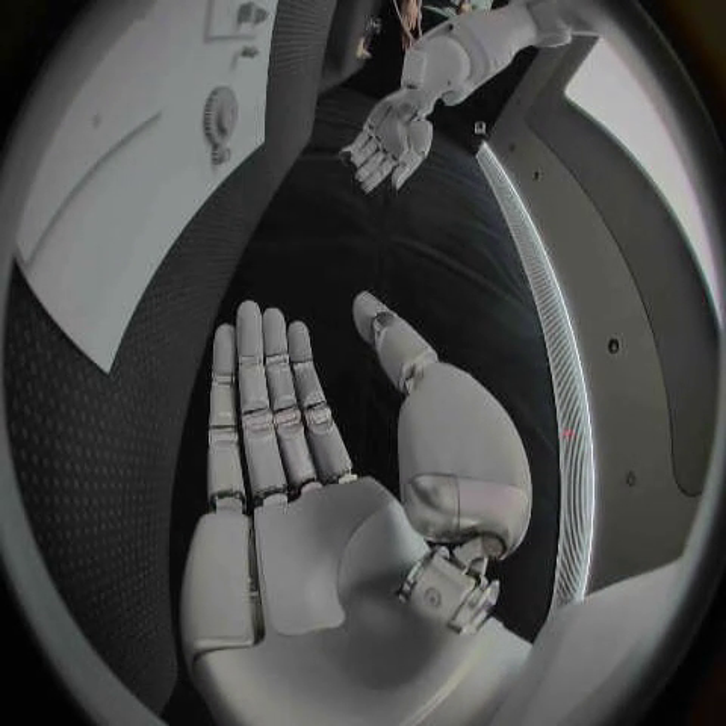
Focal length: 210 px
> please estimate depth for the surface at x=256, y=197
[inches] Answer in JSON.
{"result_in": 13.5}
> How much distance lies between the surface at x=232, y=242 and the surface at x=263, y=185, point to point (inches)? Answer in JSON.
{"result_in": 5.6}
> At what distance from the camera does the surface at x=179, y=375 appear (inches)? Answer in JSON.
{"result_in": 9.3}
